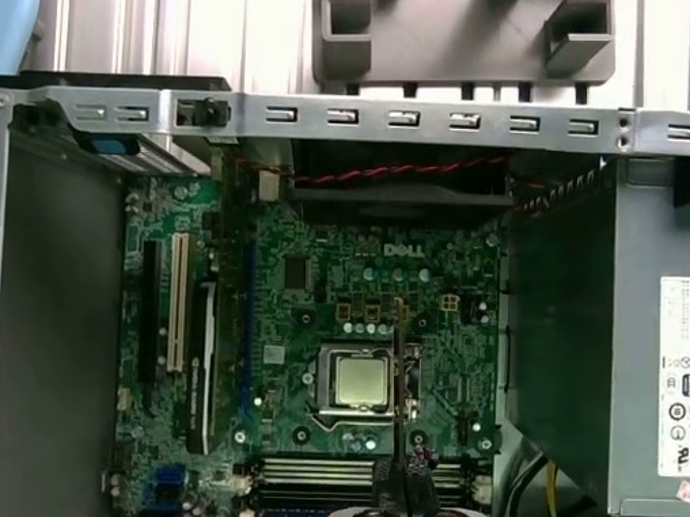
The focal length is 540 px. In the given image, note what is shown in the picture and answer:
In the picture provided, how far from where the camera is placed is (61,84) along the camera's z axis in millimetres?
218

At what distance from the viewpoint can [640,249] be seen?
20.5cm

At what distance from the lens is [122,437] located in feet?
1.134

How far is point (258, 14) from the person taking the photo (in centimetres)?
37.3

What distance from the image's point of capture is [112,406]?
346 mm

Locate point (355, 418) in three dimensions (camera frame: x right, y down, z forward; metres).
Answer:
(0.007, 0.102, 0.340)

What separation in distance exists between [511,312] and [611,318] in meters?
0.140

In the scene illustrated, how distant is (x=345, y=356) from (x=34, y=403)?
17.0 centimetres

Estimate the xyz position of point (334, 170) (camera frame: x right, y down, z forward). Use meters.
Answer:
(-0.004, -0.034, 0.211)

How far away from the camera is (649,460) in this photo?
0.201 metres

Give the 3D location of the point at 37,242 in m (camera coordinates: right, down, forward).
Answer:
(-0.150, -0.008, 0.268)

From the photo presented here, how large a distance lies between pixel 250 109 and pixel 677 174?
16.4 centimetres

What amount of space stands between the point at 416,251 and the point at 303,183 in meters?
0.151

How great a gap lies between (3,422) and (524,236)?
28.8cm

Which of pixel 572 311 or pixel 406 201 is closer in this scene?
pixel 406 201

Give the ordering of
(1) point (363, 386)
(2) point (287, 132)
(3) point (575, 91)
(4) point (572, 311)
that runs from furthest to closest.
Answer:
(3) point (575, 91) → (1) point (363, 386) → (4) point (572, 311) → (2) point (287, 132)

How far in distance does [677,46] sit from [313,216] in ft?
0.964

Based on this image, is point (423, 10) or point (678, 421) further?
point (423, 10)

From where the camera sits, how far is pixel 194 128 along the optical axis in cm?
19.7

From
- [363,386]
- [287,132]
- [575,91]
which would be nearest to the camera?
[287,132]

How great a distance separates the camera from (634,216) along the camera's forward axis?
206 mm

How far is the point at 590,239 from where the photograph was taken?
0.750 feet

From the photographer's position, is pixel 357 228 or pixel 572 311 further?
pixel 357 228
